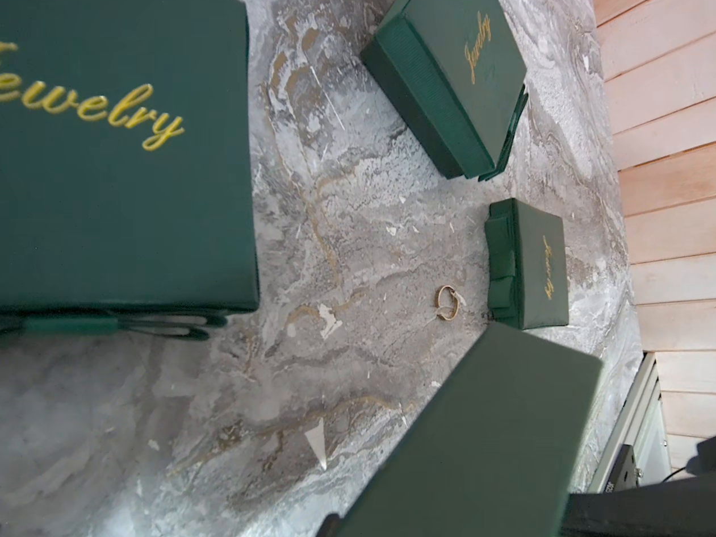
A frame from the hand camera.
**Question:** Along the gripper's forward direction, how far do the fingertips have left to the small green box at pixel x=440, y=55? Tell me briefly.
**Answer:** Looks like 15 centimeters.

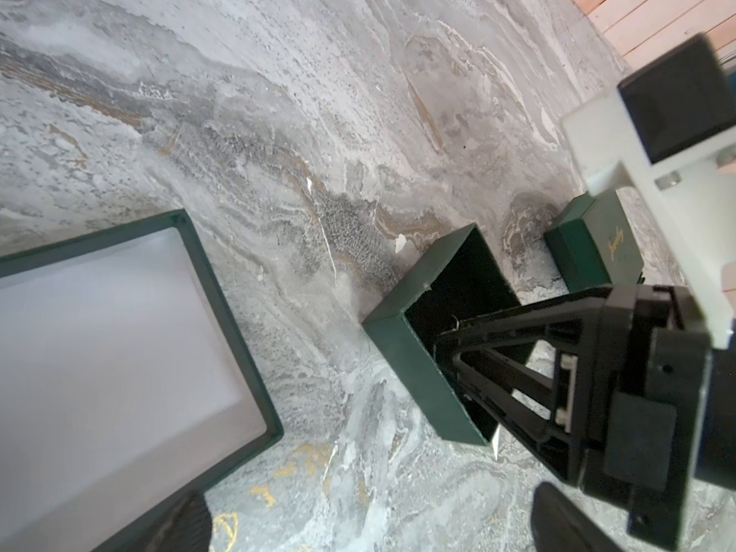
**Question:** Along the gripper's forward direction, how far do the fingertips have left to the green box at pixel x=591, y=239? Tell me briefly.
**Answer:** Looks like 21 centimeters.

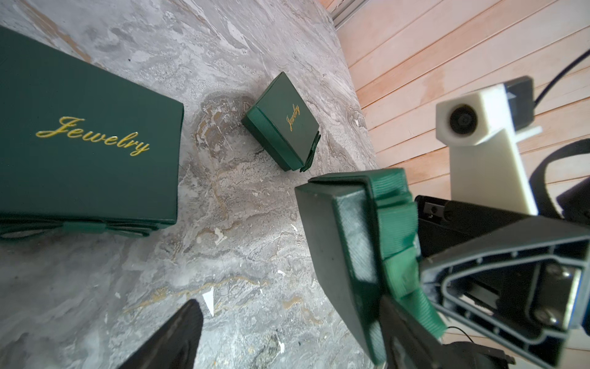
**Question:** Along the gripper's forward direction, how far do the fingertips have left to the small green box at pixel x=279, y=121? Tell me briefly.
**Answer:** Looks like 18 centimeters.

